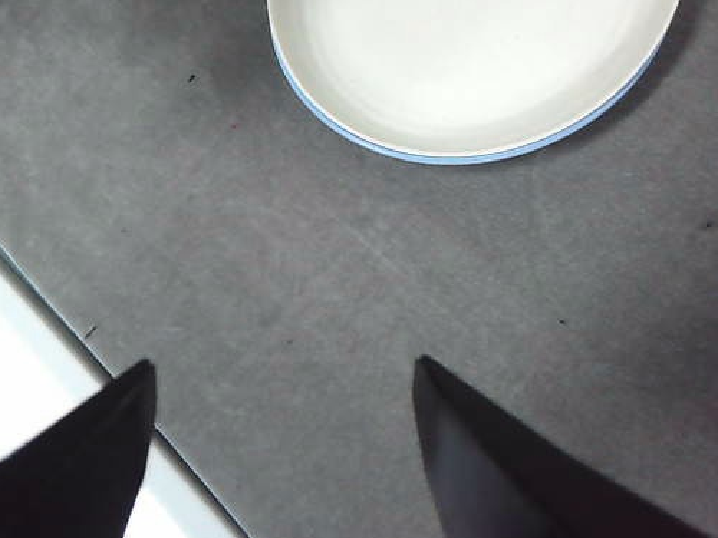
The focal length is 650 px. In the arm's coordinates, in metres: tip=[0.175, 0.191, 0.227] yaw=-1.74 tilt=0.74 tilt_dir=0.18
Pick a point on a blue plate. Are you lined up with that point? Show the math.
Blue plate: pixel (457, 157)
Going straight down, the gripper lands at: (406, 415)
Error right in the picture ≈ 0.033 m
Error up in the picture ≈ 0.117 m
Picture right, in the arm's axes = (cos(yaw), sin(yaw)) = (cos(-1.74), sin(-1.74)) = (-0.168, -0.986)
Picture up, in the arm's axes = (-sin(yaw), cos(yaw)) = (0.986, -0.168)
Move = error right × picture right + error up × picture up = 0.033 × (-0.168, -0.986) + 0.117 × (0.986, -0.168) = (0.110, -0.052) m
Target = tip + move = (0.175, 0.191) + (0.110, -0.052) = (0.285, 0.139) m
Length of the move = √(0.110² + (-0.052)²) = 0.122 m
Lined up (within 0.02 m)? 0.122 ≥ 0.02, so no
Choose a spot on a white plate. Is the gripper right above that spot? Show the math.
White plate: pixel (478, 12)
Going straight down, the gripper lands at: (406, 415)
Error right in the picture ≈ 0.048 m
Error up in the picture ≈ 0.204 m
Picture right, in the arm's axes = (cos(yaw), sin(yaw)) = (cos(-1.74), sin(-1.74)) = (-0.168, -0.986)
Picture up, in the arm's axes = (-sin(yaw), cos(yaw)) = (0.986, -0.168)
Move = error right × picture right + error up × picture up = 0.048 × (-0.168, -0.986) + 0.204 × (0.986, -0.168) = (0.193, -0.082) m
Target = tip + move = (0.175, 0.191) + (0.193, -0.082) = (0.368, 0.109) m
Length of the move = √(0.193² + (-0.082)²) = 0.210 m
Lined up (within 0.02 m)? 0.210 ≥ 0.02, so no
